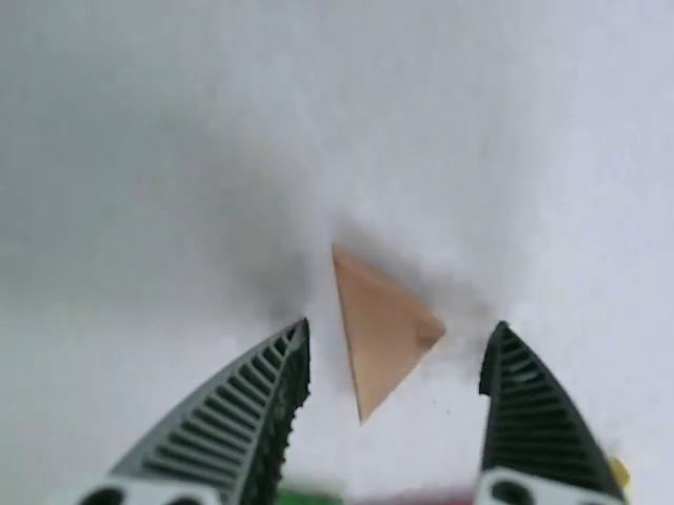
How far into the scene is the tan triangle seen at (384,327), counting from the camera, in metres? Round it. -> 0.13m
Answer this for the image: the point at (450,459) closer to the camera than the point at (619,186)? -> no
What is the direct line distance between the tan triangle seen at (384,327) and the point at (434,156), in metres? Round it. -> 0.05m
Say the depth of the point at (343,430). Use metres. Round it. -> 0.14m
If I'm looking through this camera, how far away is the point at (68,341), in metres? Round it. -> 0.14m
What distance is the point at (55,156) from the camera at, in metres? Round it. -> 0.12m
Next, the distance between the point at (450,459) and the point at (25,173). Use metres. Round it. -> 0.14m
